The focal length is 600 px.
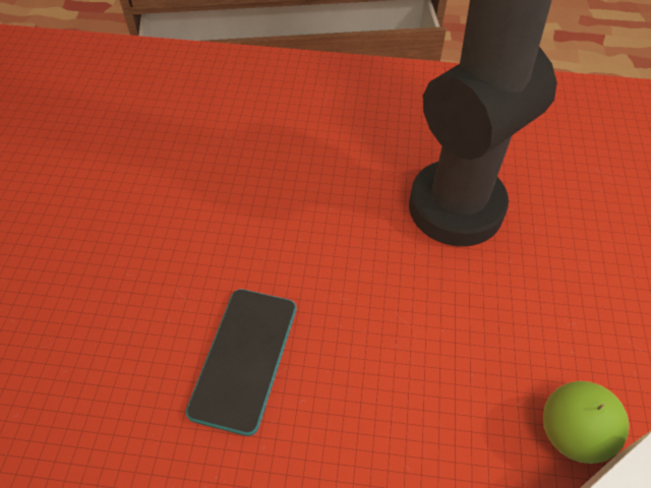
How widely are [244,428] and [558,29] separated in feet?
6.429

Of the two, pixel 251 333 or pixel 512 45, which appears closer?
pixel 512 45

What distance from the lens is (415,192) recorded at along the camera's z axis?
749mm

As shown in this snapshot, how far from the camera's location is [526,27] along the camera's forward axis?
523mm

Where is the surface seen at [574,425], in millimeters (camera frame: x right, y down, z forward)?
(229, 167, 554)

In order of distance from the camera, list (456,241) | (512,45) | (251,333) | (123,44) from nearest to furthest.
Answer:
(512,45)
(251,333)
(456,241)
(123,44)

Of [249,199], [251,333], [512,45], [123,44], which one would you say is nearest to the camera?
[512,45]

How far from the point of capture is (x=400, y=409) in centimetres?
62.6

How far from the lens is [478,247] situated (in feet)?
2.441

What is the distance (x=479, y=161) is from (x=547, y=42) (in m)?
1.626

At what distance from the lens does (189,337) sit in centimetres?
67.2

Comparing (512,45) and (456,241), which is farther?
(456,241)

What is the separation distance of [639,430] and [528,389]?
113 millimetres

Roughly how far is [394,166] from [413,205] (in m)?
0.095

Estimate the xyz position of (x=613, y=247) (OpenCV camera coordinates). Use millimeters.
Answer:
(357, 4, 745)

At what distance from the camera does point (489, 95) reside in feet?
1.864

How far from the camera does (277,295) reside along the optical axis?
703mm

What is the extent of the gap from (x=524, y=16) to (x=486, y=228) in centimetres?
27.2

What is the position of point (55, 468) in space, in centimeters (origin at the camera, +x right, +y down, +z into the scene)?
(-26.4, 21.9, 59.0)

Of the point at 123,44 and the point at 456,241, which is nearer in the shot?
the point at 456,241

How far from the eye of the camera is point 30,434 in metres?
0.608

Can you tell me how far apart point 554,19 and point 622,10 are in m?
0.259

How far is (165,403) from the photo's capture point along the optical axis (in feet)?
2.060
